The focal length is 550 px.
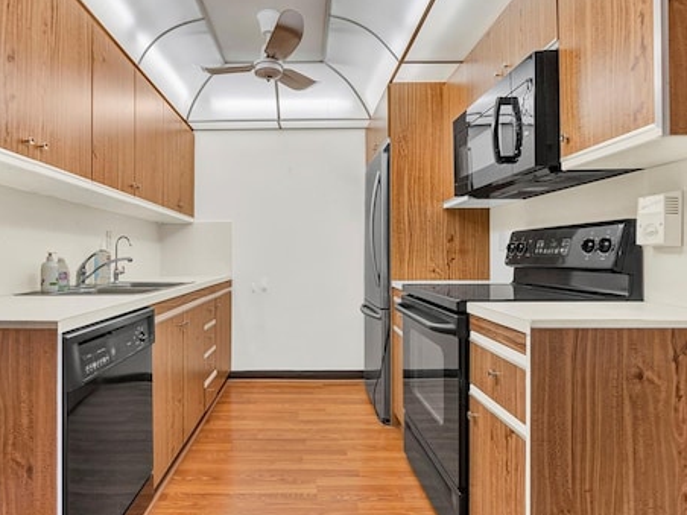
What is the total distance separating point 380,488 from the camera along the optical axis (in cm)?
256

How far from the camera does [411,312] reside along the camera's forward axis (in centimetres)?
257

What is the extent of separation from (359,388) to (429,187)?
183 cm

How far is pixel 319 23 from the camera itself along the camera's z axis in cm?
334

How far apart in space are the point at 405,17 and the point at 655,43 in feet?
5.74

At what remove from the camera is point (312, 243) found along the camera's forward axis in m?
4.64

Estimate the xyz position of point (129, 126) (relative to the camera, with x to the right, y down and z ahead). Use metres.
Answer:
(-1.13, -0.69, 2.80)

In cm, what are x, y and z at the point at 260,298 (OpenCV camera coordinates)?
(-71, 35, 463)

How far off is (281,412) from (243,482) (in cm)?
114

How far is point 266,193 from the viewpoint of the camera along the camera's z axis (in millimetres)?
4612

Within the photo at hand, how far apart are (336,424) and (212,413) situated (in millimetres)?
841

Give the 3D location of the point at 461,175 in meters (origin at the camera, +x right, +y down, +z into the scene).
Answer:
(0.58, -0.41, 2.80)

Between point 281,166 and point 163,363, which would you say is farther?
point 281,166

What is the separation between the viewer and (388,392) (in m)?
3.49

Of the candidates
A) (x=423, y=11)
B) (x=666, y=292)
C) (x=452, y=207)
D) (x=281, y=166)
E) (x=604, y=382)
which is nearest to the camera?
(x=604, y=382)

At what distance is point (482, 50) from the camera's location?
266 cm

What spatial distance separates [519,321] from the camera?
1524 mm

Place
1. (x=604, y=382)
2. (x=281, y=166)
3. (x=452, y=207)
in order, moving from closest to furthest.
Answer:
(x=604, y=382), (x=452, y=207), (x=281, y=166)

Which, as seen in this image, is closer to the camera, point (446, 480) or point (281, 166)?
point (446, 480)

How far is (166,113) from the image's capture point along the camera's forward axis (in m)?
3.57

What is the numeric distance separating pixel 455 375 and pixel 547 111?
99 centimetres

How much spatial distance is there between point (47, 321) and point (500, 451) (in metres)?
1.33

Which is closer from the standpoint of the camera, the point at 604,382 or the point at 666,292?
the point at 604,382
